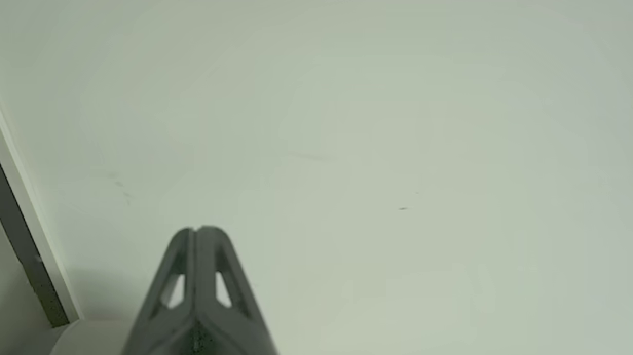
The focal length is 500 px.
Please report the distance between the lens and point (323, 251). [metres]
Around 0.624 metres
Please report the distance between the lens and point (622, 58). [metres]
Around 0.511 metres
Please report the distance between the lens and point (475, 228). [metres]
Around 0.597 metres
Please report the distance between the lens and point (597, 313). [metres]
Around 0.644 metres
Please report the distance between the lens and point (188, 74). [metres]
Around 0.545 metres
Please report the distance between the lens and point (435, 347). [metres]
Around 0.684 metres
